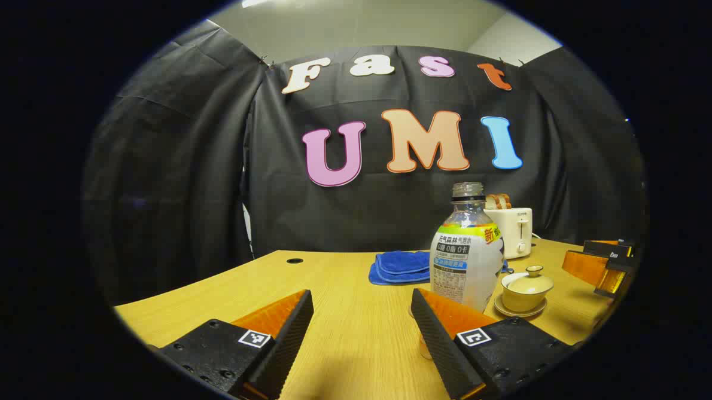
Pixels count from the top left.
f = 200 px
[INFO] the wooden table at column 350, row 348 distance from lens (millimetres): 158
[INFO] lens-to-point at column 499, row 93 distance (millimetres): 661
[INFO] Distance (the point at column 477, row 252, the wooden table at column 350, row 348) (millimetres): 187
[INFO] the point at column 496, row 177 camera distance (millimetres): 665
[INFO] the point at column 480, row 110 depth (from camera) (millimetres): 695
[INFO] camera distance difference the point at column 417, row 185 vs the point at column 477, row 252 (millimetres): 605
